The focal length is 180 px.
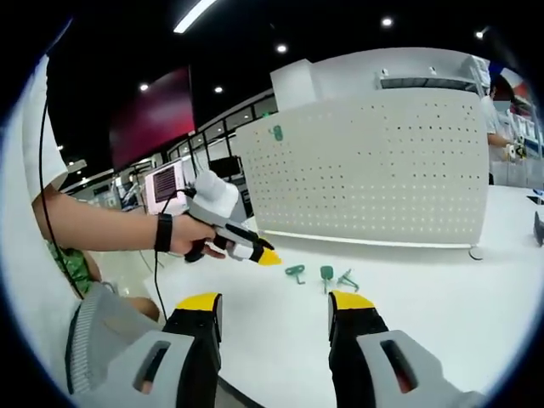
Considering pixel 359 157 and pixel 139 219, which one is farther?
pixel 359 157

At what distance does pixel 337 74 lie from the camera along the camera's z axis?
6.873ft

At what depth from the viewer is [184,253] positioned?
263mm

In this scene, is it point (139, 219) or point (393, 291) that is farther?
point (393, 291)

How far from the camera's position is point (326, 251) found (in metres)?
0.442

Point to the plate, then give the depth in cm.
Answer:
(316, 146), 41.5 cm

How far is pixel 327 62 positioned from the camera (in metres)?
2.086

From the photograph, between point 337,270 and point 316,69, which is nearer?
point 337,270

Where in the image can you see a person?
(498,129)

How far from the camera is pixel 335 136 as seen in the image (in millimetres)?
378

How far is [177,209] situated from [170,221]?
0.600 metres

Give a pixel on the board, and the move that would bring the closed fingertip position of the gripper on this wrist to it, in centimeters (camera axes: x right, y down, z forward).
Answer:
(374, 170), offset (21.3, -14.5, 22.6)

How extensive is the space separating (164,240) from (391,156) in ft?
1.501

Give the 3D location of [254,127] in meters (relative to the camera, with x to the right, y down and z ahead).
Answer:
(-0.061, -0.248, 0.499)

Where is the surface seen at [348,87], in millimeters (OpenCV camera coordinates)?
(1113, -1864, 2104)

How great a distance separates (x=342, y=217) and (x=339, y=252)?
92 mm

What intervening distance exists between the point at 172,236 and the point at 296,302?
24.0cm

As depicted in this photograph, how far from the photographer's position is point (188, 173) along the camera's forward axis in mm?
5556

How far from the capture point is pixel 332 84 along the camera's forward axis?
7.260 feet

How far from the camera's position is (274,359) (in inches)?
7.44
